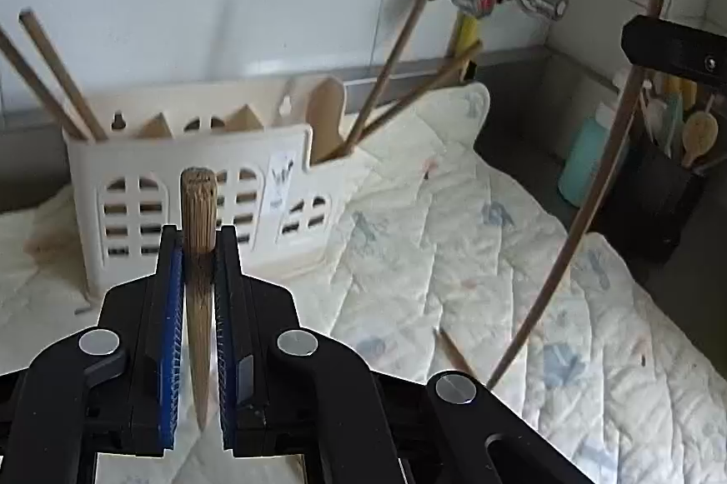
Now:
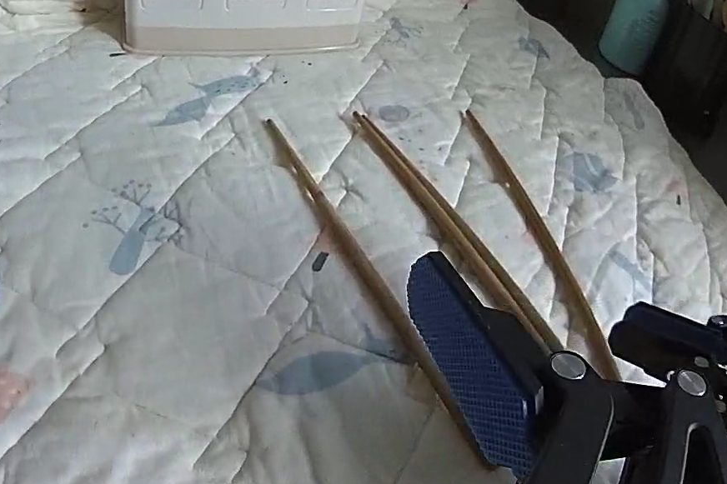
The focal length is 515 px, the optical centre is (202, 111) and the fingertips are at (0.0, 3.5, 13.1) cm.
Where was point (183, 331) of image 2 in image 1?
out of view
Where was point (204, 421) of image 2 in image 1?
out of view
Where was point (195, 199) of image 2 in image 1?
out of view
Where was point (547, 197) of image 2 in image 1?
[519, 405]
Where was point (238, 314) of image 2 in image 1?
out of view
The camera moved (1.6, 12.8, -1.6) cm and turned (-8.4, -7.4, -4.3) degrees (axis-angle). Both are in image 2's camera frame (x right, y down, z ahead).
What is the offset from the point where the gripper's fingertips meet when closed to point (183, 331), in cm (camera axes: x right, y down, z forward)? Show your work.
In image 1: out of view, so can't triangulate
Depth by eye ~ 21.1 cm
Right of the camera ~ -0.8 cm
Down from the camera ~ 9.7 cm
Offset = (right, down, depth) - fingertips = (-0.8, 9.7, 21.1) - (0.0, 3.5, 13.1) = (-0.8, 6.2, 8.0) cm
If I closed now, would that point be between the fingertips? no
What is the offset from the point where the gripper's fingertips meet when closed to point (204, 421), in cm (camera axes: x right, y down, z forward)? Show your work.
In image 1: out of view, so can't triangulate
Depth by eye ~ 17.7 cm
Right of the camera ~ 0.1 cm
Down from the camera ~ 12.3 cm
Offset = (right, down, depth) - fingertips = (0.1, 12.3, 17.7) - (0.0, 3.5, 13.1) = (0.1, 8.8, 4.6) cm
If I closed now, would that point be between the fingertips? no
